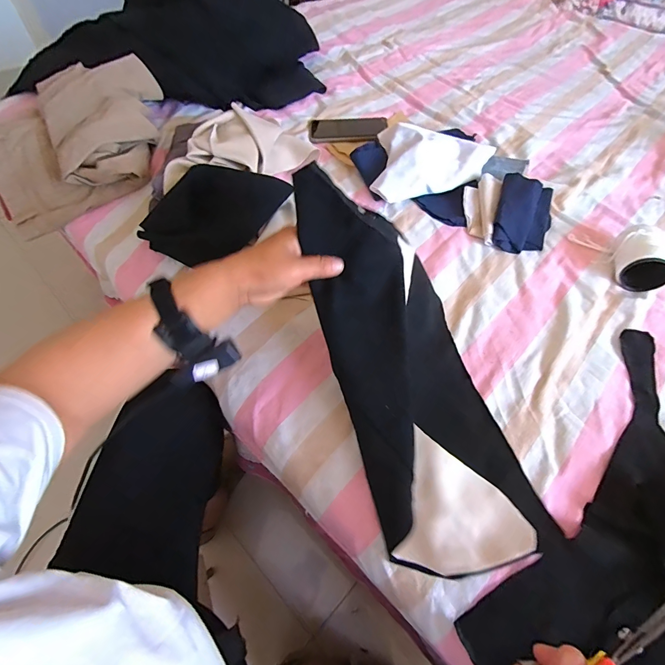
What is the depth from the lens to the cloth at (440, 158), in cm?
63.7
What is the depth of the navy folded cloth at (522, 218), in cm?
60.1
